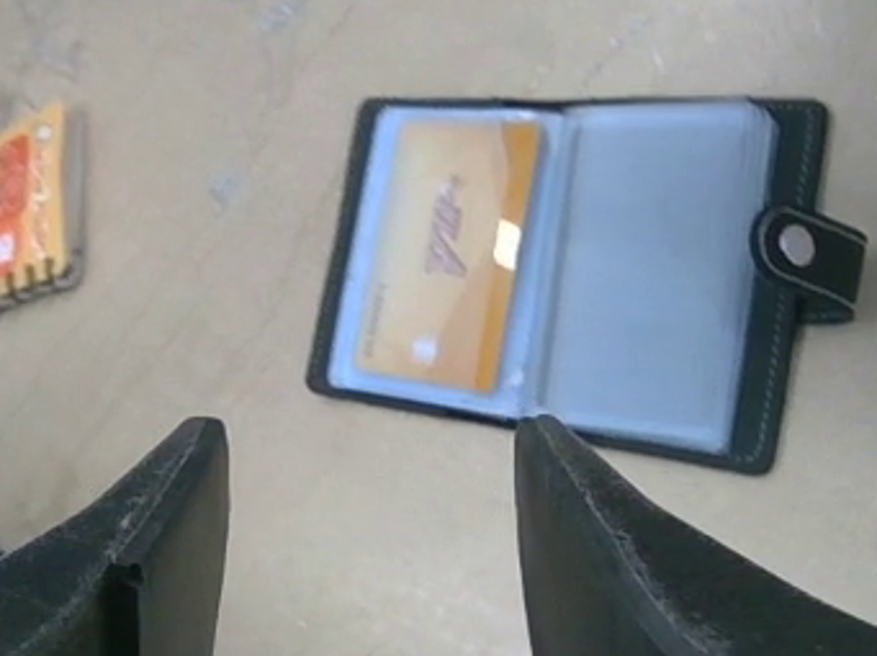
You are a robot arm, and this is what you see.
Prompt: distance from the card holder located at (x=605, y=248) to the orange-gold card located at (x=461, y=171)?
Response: Roughly 58mm

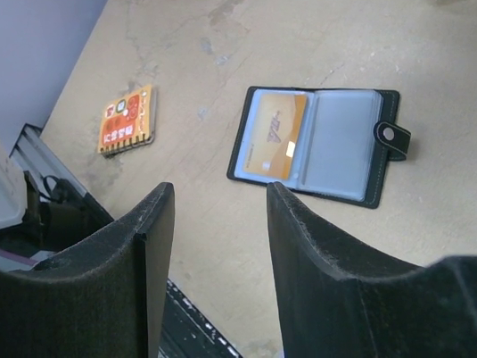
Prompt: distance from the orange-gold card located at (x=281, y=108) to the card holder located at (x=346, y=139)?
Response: Roughly 77mm

